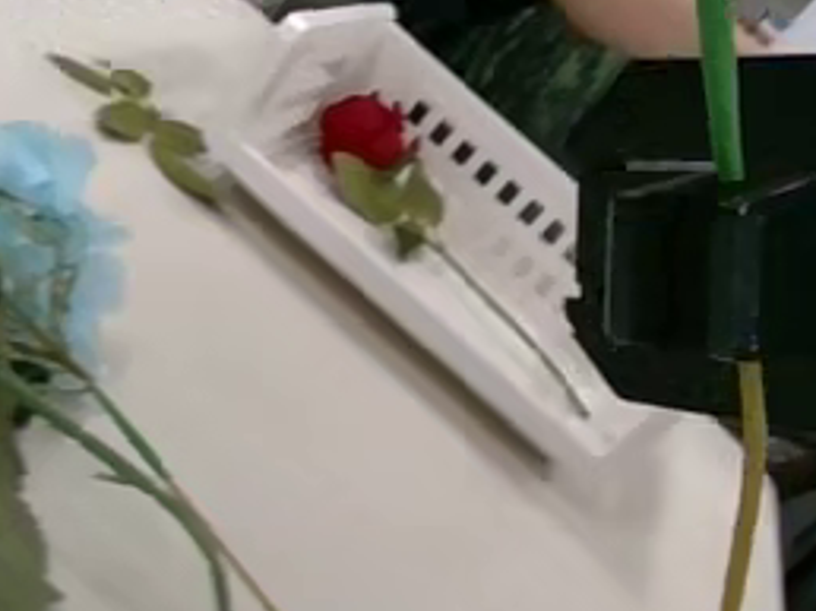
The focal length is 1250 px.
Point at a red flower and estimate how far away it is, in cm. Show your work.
Position in the image: (368, 128)
Edge pixels: (321, 132), (406, 132)
Size in the image = 406 − 321 = 85 px
True size ≈ 6.6 cm
Depth = focal length × true size ÷ size in the image = 1250 × 6.6 ÷ 85 = 97.1 cm
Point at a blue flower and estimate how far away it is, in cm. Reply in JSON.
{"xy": [26, 201], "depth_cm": 46.4}
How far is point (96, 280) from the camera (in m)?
0.542
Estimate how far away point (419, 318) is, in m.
0.804
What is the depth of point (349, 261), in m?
0.803
